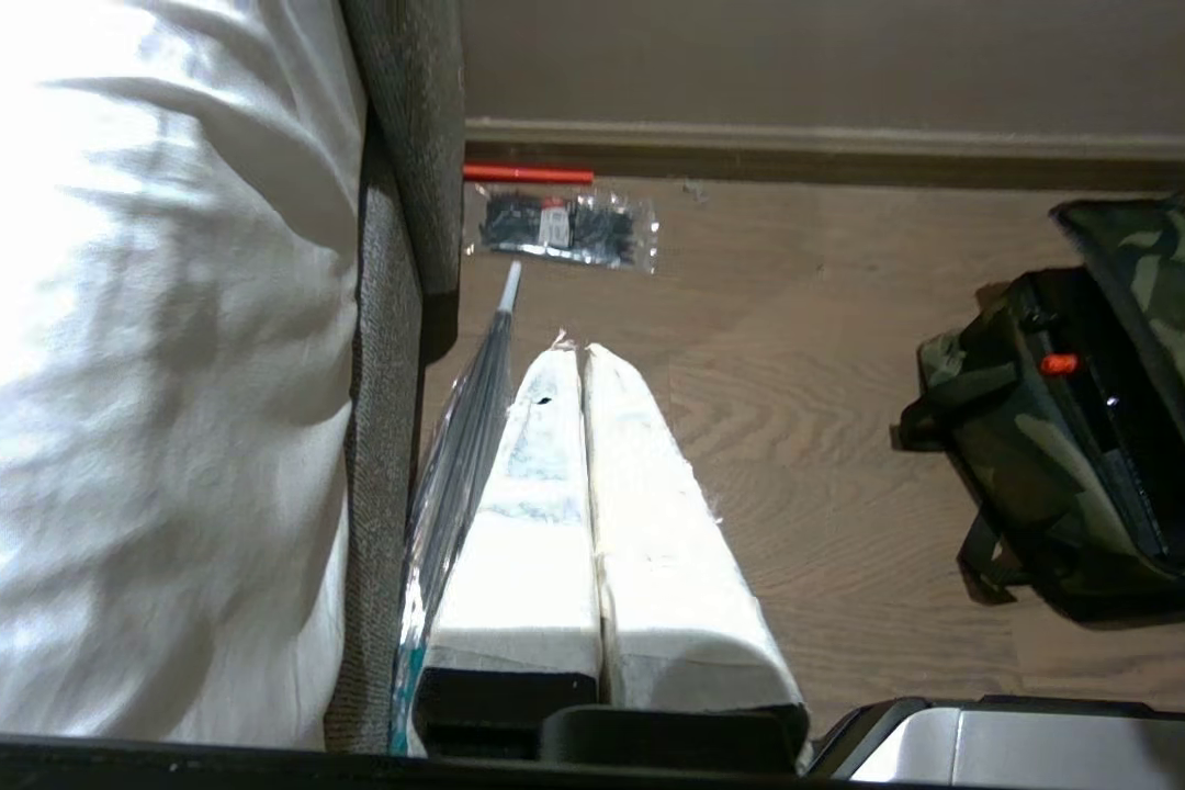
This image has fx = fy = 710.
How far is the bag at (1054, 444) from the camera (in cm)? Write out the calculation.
Actual size: about 37.9 cm
Opposite edges: (1054, 210), (1054, 606)
Size in pixels = 606 - 210 = 396 px
Depth = focal length * actual size / size in pixels = 710 * 37.9 / 396 = 68.0 cm
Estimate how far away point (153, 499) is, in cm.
19.6
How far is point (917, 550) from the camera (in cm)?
70.6
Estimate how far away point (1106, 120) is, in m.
0.783
